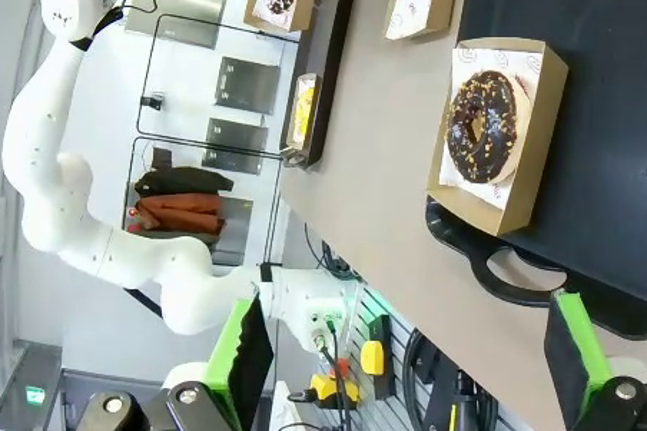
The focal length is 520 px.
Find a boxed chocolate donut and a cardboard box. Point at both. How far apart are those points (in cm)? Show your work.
Boxed chocolate donut: at (506, 83), depth ~ 39.4 cm
Cardboard box: at (494, 219), depth ~ 38.0 cm
Difference in the image plane ~ 10.5 cm
Depth difference = 39.4 - 38.0 = 1.4 cm
Total distance = sqrt(difference in the image plane**2 + depth difference**2) = sqrt(10.5**2 + 1.4**2) = 10.6 cm
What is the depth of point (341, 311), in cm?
106.3
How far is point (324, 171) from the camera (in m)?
0.921
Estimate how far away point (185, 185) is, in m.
4.186
